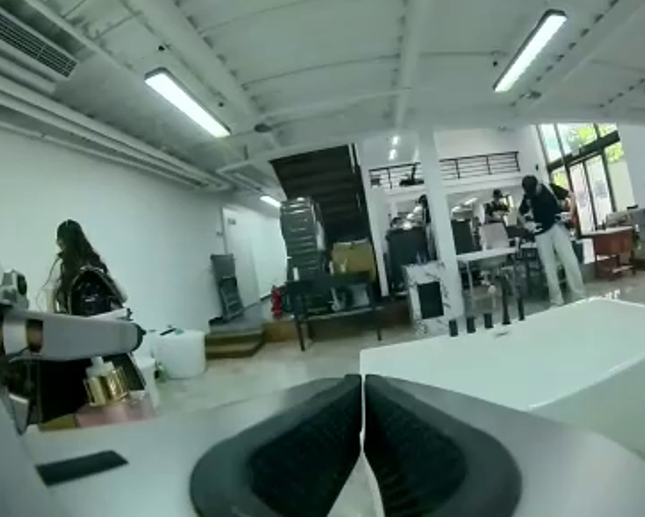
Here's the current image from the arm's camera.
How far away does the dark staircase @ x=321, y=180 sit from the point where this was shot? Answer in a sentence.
I'd say 4.46 m.
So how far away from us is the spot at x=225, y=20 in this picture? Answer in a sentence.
The camera is 1.58 m from the spot at x=225, y=20.
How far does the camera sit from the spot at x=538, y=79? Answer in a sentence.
It's 2.31 m away.
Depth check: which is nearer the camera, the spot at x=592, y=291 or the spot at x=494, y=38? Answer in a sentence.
The spot at x=494, y=38 is the nearer one.
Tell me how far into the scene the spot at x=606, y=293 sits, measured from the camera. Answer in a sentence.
Its depth is about 2.34 m.
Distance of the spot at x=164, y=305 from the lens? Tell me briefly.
Roughly 3.39 m.
